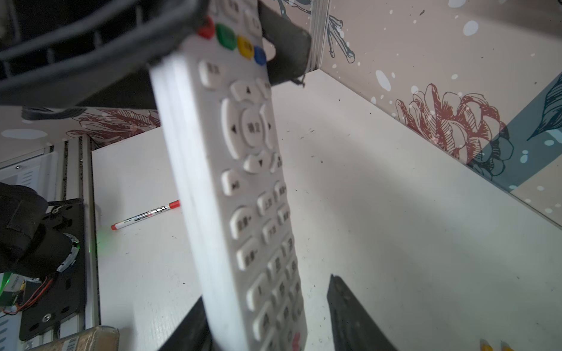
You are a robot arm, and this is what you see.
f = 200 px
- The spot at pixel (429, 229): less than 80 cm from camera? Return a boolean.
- true
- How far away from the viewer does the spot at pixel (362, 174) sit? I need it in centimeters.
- It's 43.4 cm away.
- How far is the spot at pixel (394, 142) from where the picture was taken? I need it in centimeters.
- 49.0 cm from the camera.
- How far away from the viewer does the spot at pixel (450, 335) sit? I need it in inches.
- Approximately 10.9 in.
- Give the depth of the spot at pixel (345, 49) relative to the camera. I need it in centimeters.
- Roughly 63.0 cm from the viewpoint.
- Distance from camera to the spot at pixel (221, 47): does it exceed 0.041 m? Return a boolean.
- true
